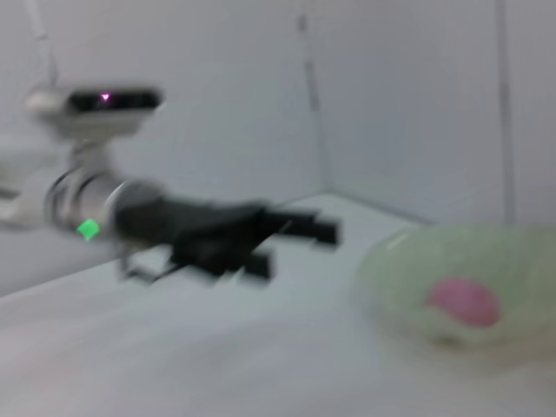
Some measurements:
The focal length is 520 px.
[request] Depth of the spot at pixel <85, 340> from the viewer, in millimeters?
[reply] About 604 millimeters.
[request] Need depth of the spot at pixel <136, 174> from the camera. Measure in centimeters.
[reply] I'd estimate 84 centimeters.
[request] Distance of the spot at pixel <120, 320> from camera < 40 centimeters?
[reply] No
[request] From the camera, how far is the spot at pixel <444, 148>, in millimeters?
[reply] I'd say 711 millimeters.
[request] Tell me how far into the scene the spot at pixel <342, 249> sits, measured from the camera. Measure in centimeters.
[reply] Depth: 73 centimeters.
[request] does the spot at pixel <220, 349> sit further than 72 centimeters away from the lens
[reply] No
